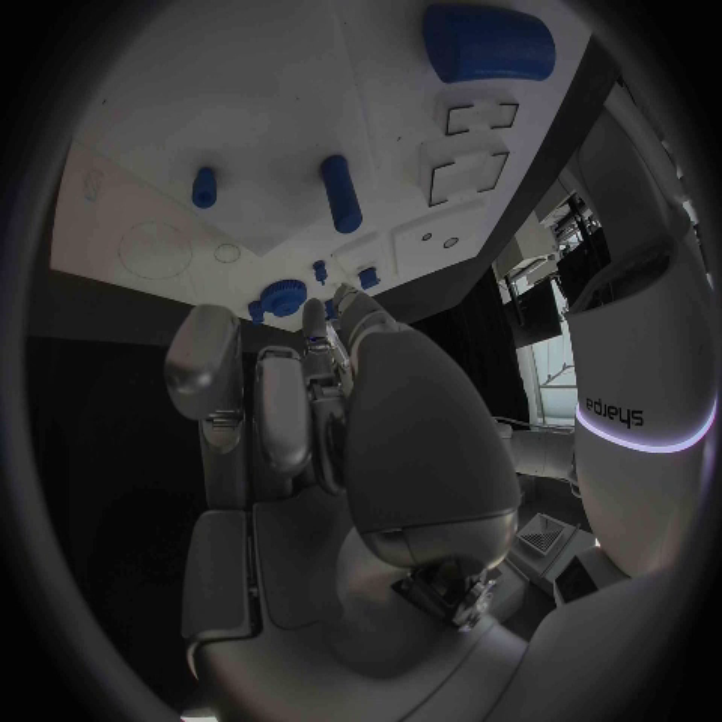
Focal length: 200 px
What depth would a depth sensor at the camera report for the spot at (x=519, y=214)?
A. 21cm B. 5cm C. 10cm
A

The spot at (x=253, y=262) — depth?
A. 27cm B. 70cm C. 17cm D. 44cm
C

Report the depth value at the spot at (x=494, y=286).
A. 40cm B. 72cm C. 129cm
C

